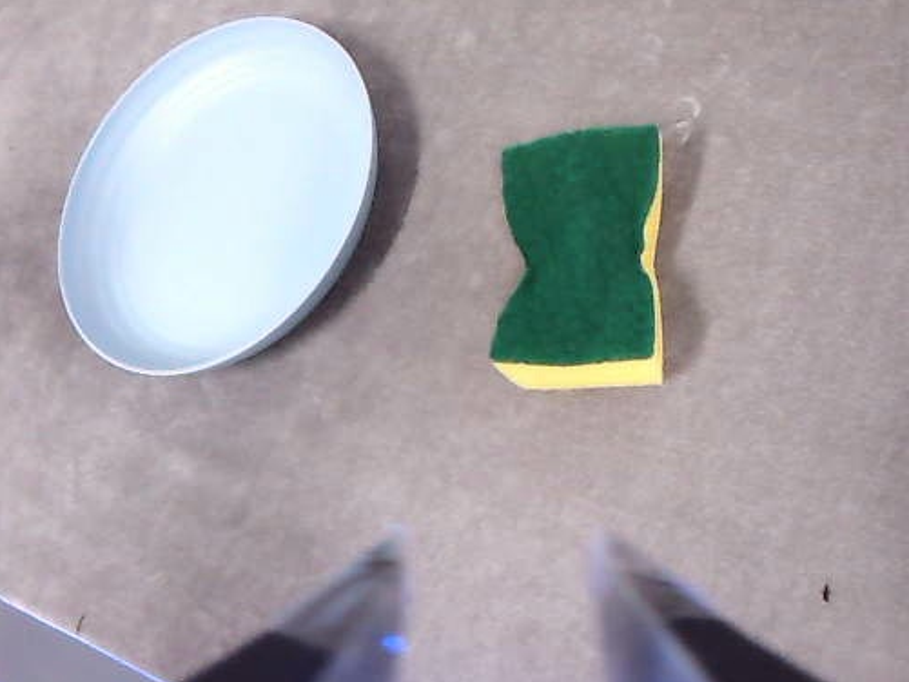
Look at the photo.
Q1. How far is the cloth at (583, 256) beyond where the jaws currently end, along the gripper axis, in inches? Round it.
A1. 8 inches

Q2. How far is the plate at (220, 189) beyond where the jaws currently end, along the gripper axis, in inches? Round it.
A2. 13 inches

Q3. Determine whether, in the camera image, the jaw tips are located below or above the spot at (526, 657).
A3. Above

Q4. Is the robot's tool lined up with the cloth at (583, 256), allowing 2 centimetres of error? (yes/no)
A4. No

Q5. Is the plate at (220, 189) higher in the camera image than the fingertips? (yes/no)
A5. Yes

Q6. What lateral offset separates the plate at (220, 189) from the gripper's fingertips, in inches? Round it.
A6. 6 inches left

